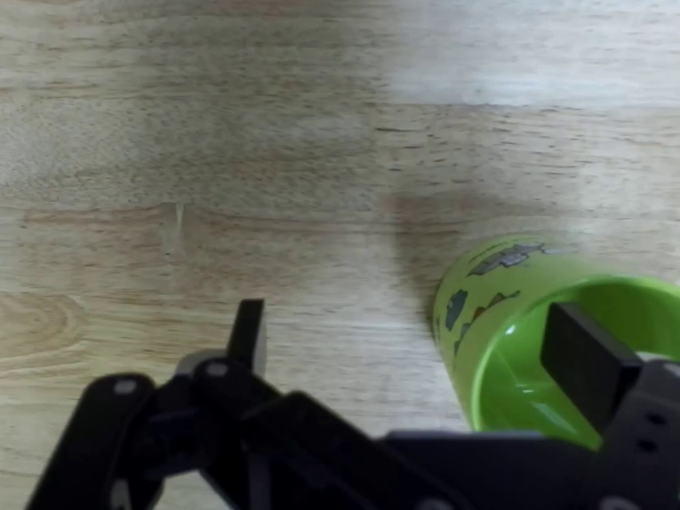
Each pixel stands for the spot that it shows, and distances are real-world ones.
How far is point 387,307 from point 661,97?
15.7cm

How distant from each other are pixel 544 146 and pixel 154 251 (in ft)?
0.65

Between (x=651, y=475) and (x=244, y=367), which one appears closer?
(x=651, y=475)

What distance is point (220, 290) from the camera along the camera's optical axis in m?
0.27

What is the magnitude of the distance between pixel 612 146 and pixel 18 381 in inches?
12.95

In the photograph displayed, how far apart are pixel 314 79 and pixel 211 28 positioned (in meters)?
0.06

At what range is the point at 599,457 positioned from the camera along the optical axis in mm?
82

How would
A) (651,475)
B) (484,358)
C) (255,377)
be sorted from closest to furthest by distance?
(651,475), (255,377), (484,358)

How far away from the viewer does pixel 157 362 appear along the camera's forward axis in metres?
0.27

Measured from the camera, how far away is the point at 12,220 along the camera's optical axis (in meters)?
0.26

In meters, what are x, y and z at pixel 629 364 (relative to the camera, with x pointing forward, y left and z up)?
(0.128, -0.068, -0.026)

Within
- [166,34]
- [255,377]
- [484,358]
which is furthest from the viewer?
[166,34]

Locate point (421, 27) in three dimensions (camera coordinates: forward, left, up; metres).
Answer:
(0.242, -0.037, 0.105)

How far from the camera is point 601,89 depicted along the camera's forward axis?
24.4 cm

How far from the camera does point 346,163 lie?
0.25 meters

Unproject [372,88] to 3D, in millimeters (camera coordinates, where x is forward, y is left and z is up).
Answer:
(247, -15, 79)

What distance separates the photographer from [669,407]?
3.89 inches

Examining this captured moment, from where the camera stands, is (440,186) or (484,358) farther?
(440,186)

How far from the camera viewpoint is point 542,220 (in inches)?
10.03

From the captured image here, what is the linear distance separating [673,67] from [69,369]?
13.09 inches

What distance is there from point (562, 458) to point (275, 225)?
0.19 metres

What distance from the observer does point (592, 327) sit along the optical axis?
0.466ft

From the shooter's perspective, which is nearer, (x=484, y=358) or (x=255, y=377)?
(x=255, y=377)
